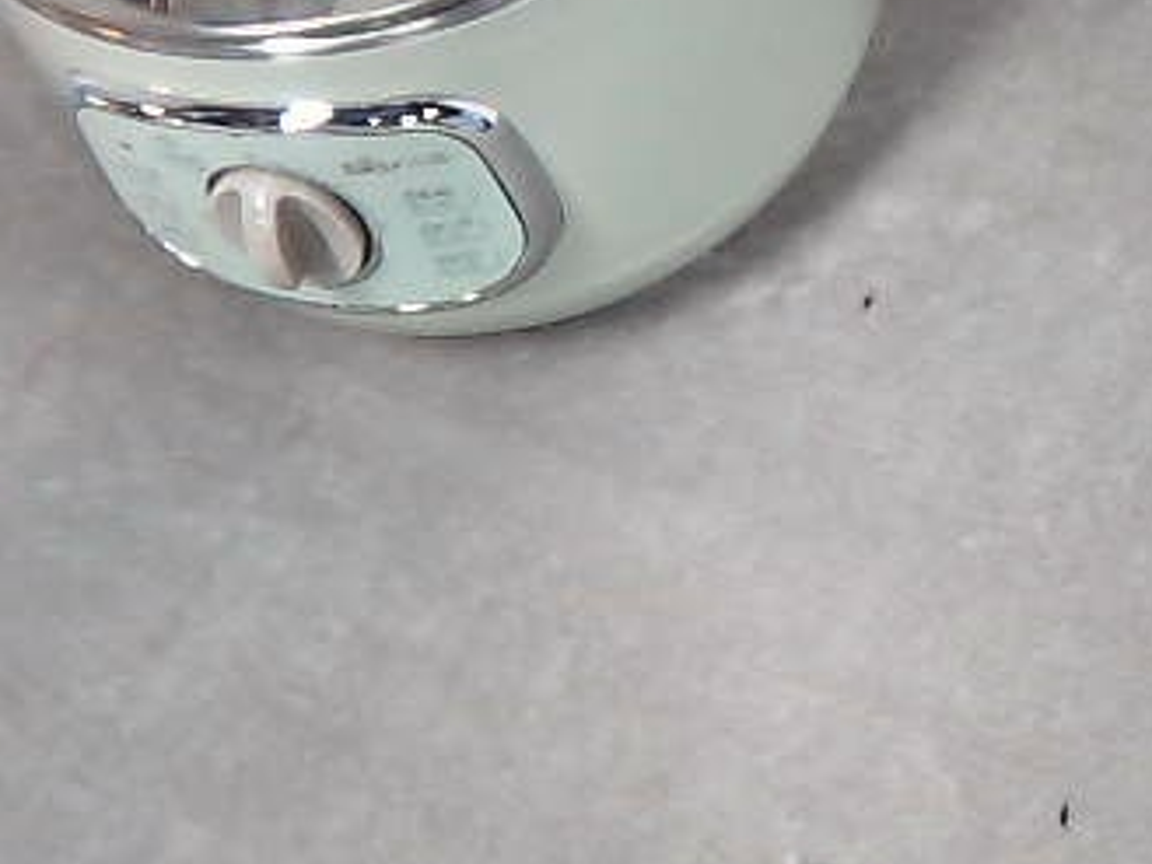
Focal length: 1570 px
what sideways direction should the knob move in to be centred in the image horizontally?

right

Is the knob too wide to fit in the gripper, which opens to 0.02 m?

yes

